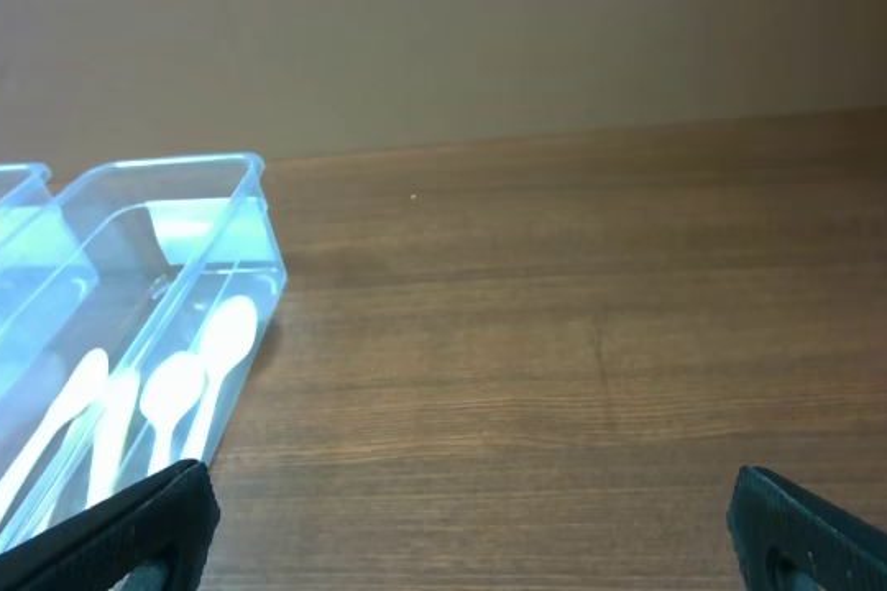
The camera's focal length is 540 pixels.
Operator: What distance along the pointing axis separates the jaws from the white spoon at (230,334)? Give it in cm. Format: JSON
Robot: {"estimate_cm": 24.0}
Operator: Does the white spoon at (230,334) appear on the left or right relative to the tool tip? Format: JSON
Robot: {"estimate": "left"}
